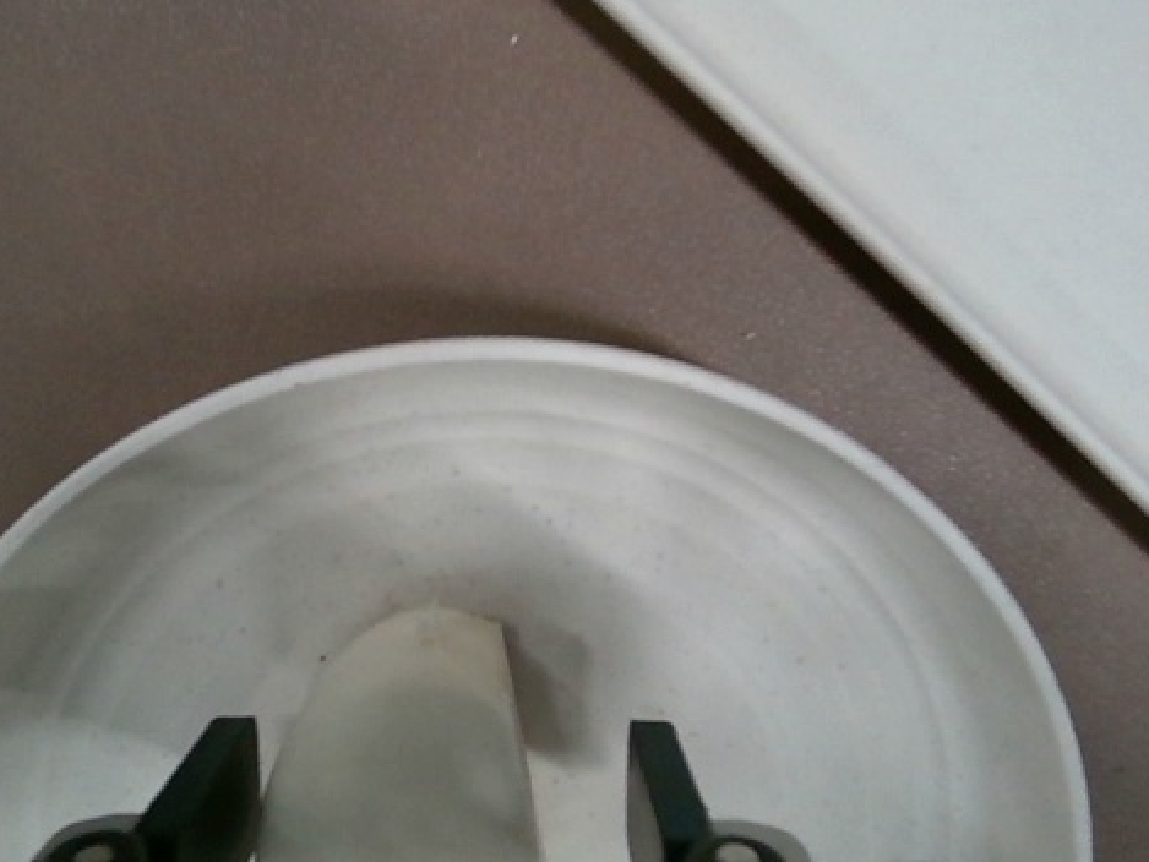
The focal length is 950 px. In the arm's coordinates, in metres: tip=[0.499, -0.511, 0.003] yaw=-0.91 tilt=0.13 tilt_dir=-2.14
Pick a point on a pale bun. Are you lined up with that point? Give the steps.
Pale bun: pixel (407, 811)
Going straight down, the gripper lands at: (440, 800)
Error right in the picture ~ -0.004 m
Error up in the picture ~ 0.017 m
Picture right, in the arm's axes = (cos(yaw), sin(yaw)) = (cos(-0.91), sin(-0.91)) = (0.614, -0.790)
Picture up, in the arm's axes = (-sin(yaw), cos(yaw)) = (0.790, 0.614)
Move = error right * picture right + error up * picture up = -0.004 * (0.614, -0.790) + 0.017 * (0.790, 0.614) = (0.011, 0.014) m
New position = tip + move = (0.499, -0.511) + (0.011, 0.014) = (0.510, -0.497) m
Distance to move = sqrt(0.011**2 + 0.014**2) = 0.018 m
Lined up (within 0.02 m)? 0.018 < 0.02, so yes
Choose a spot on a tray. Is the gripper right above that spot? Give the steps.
Tray: pixel (983, 116)
Going straight down, the gripper lands at: (440, 800)
Error right in the picture ~ 0.087 m
Error up in the picture ~ 0.112 m
Picture right, in the arm's axes = (cos(yaw), sin(yaw)) = (cos(-0.91), sin(-0.91)) = (0.614, -0.790)
Picture up, in the arm's axes = (-sin(yaw), cos(yaw)) = (0.790, 0.614)
Move = error right * picture right + error up * picture up = 0.087 * (0.614, -0.790) + 0.112 * (0.790, 0.614) = (0.142, 0.000) m
New position = tip + move = (0.499, -0.511) + (0.142, 0.000) = (0.641, -0.511) m
Distance to move = sqrt(0.142**2 + 0.000**2) = 0.142 m
Lined up (within 0.02 m)? 0.142 >= 0.02, so no
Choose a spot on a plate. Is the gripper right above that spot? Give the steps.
Plate: pixel (689, 508)
Going straight down, the gripper lands at: (440, 800)
Error right in the picture ~ 0.041 m
Error up in the picture ~ 0.051 m
Picture right, in the arm's axes = (cos(yaw), sin(yaw)) = (cos(-0.91), sin(-0.91)) = (0.614, -0.790)
Picture up, in the arm's axes = (-sin(yaw), cos(yaw)) = (0.790, 0.614)
Move = error right * picture right + error up * picture up = 0.041 * (0.614, -0.790) + 0.051 * (0.790, 0.614) = (0.065, -0.001) m
New position = tip + move = (0.499, -0.511) + (0.065, -0.001) = (0.564, -0.512) m
Distance to move = sqrt(0.065**2 + (-0.001)**2) = 0.065 m
Lined up (within 0.02 m)? 0.065 >= 0.02, so no
